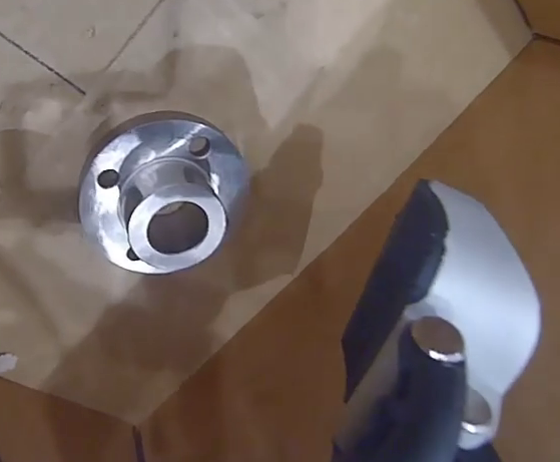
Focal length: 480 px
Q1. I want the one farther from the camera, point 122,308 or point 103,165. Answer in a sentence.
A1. Point 122,308 is farther.

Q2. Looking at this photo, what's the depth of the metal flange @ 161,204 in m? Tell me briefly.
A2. Roughly 0.129 metres.

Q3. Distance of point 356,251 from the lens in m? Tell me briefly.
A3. Somewhere near 0.192 metres.

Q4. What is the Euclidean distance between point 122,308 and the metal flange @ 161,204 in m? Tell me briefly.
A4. Looks like 0.065 metres.

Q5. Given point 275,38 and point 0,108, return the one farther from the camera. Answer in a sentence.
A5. Point 275,38 sits farther back.

